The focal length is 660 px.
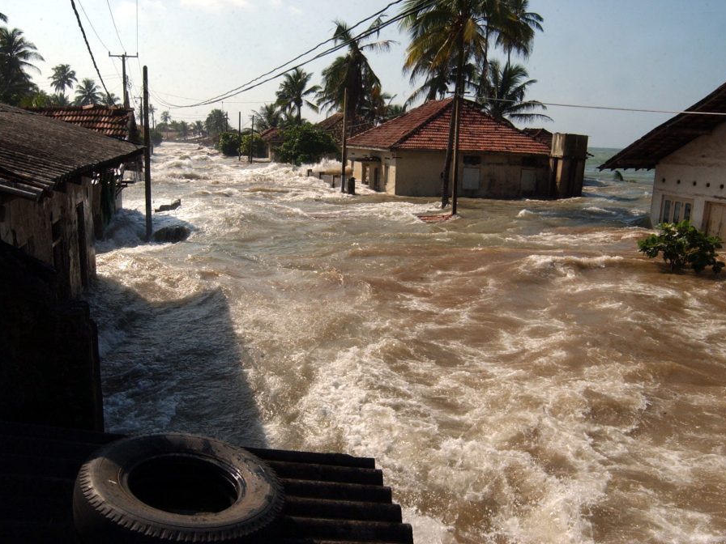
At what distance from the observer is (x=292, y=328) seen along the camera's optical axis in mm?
11903

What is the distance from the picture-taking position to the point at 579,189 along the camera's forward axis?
36217 millimetres

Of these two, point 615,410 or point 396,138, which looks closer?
point 615,410

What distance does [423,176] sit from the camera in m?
34.6

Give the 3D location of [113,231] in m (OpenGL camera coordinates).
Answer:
(-7.85, 1.29, -20.75)

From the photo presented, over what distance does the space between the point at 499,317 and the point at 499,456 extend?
556 cm

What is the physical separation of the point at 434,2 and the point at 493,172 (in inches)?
933

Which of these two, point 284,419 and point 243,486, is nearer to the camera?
point 243,486

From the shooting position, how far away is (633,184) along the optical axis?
6209 cm

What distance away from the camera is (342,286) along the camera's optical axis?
14.8 metres

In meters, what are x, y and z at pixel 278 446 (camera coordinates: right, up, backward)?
(-1.00, -2.06, -7.77)

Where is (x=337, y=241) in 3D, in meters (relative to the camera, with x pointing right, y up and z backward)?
(-0.81, 0.97, -20.94)

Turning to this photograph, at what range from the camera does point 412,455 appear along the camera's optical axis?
7505 mm

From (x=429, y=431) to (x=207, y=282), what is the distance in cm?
829

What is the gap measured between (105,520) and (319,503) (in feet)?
4.00

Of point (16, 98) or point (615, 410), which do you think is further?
point (16, 98)

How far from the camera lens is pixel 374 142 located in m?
37.6

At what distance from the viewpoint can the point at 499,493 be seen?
6785mm

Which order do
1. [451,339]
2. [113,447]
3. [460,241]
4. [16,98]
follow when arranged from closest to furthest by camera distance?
[113,447], [451,339], [460,241], [16,98]

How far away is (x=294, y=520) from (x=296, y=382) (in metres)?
5.97

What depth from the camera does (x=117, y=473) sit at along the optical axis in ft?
11.6

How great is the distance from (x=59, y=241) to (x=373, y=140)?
2865cm

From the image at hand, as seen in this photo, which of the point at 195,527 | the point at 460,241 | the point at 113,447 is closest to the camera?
the point at 195,527
